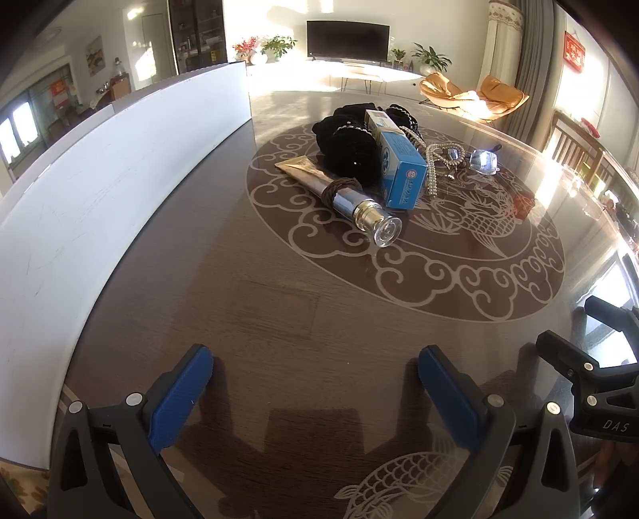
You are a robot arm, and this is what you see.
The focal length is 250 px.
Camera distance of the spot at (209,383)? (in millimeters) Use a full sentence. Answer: Seen from the camera, the spot at (209,383) lies at a depth of 107 millimeters.
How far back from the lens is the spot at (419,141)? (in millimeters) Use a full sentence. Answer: The spot at (419,141) lies at roughly 198 millimeters from the camera.
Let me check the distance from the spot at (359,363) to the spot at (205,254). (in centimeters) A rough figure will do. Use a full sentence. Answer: Measured in 3D, the distance from the spot at (359,363) to the spot at (205,254) is 12 centimeters.
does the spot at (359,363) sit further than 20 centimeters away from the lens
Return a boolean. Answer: False
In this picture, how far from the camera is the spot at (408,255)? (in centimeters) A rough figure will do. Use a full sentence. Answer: Relative to the camera, the spot at (408,255) sits at a depth of 15 centimeters.
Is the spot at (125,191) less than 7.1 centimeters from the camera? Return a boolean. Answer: False
